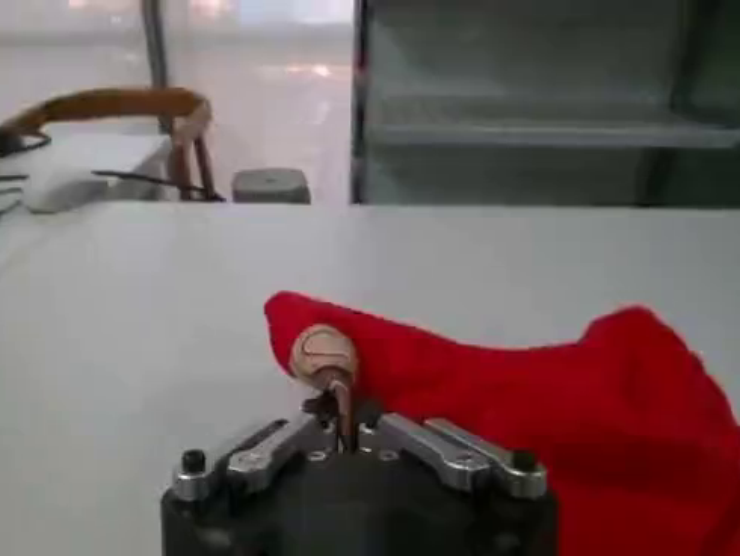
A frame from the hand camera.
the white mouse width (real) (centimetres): 5.2
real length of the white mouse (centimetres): 9.6
